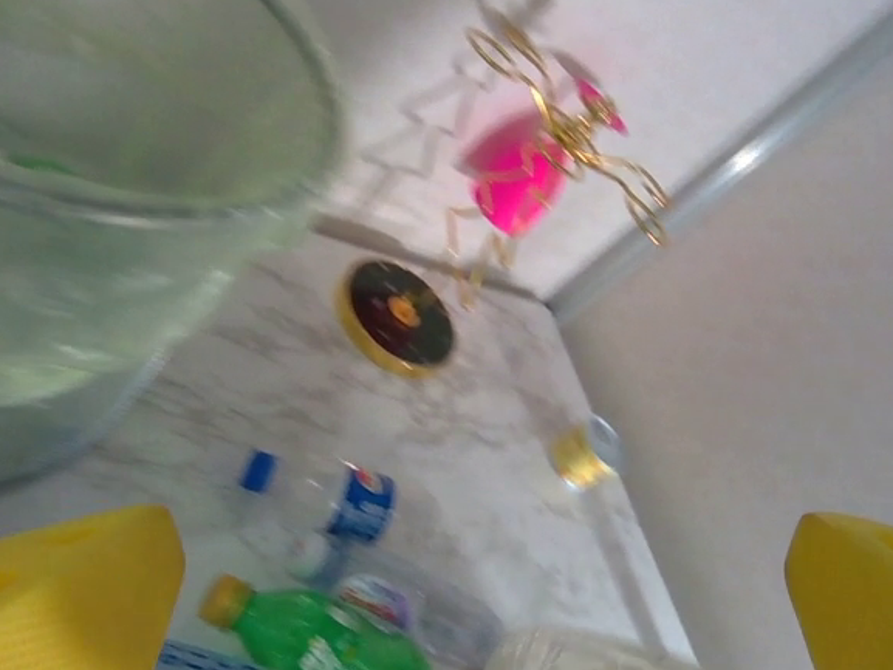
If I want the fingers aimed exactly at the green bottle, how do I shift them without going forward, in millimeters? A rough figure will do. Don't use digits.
left eighty-two millimetres, down two hundred ninety-nine millimetres

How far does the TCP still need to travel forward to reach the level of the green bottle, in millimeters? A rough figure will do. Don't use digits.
one hundred seventy millimetres

